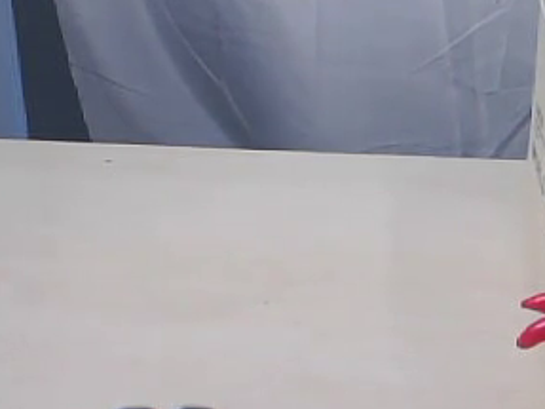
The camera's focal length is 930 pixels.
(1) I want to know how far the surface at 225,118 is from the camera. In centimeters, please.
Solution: The surface at 225,118 sits about 95 centimeters away.
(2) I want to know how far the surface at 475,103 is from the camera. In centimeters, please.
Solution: The surface at 475,103 sits about 84 centimeters away.
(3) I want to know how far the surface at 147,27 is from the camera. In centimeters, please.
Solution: The surface at 147,27 sits about 93 centimeters away.
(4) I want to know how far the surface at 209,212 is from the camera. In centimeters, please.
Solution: The surface at 209,212 sits about 61 centimeters away.
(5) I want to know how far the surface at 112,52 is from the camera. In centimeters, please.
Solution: The surface at 112,52 sits about 97 centimeters away.
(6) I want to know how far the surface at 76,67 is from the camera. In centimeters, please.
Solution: The surface at 76,67 sits about 99 centimeters away.
